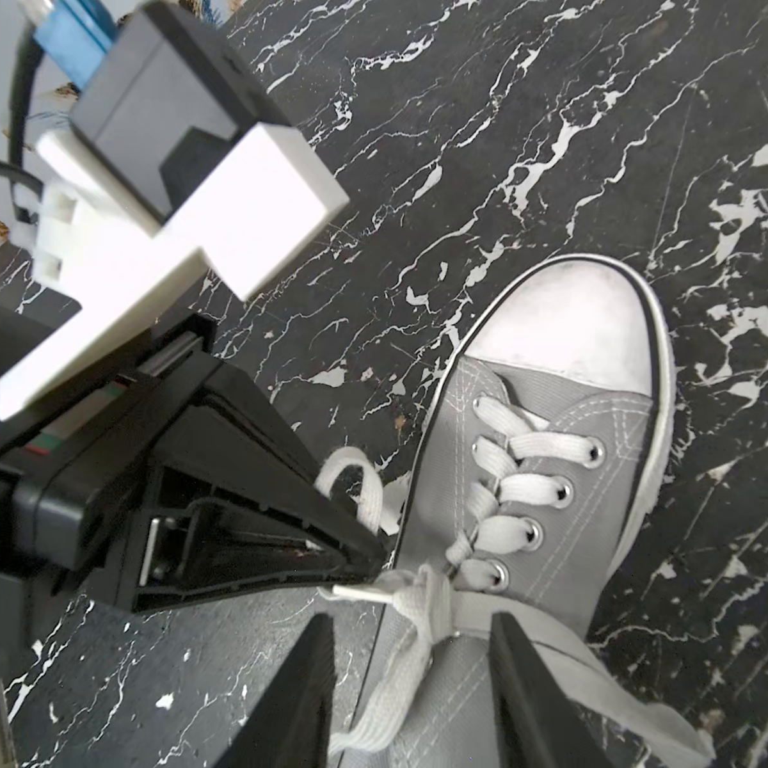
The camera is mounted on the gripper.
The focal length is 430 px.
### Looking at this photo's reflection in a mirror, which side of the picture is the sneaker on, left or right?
left

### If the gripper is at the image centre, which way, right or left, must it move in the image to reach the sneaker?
right

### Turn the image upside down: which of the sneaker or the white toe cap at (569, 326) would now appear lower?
the white toe cap

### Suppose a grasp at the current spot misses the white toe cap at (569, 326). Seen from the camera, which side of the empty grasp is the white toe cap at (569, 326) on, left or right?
right

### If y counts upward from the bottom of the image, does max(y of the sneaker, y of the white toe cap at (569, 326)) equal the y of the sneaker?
no

